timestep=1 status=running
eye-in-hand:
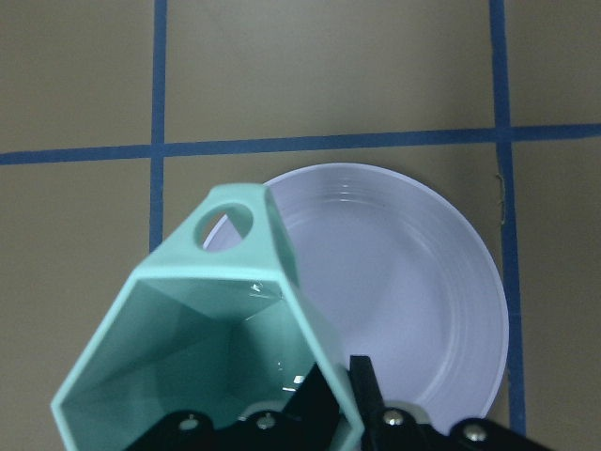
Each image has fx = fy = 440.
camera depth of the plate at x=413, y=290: 284 mm.
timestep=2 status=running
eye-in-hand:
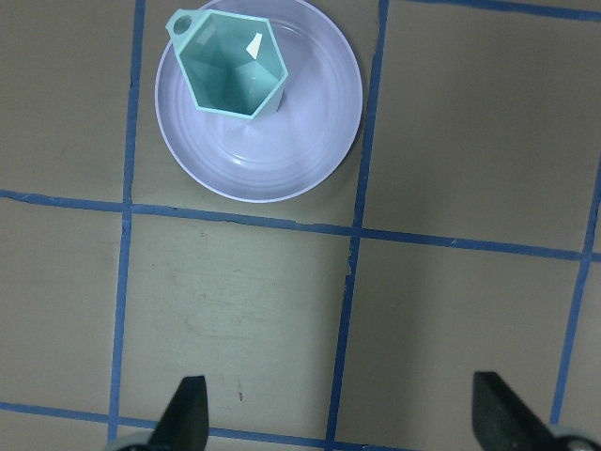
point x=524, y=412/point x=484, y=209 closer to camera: Point x=524, y=412.
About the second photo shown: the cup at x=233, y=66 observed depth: 430 mm.
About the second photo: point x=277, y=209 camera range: 458 mm.
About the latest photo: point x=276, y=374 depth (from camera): 478 mm.
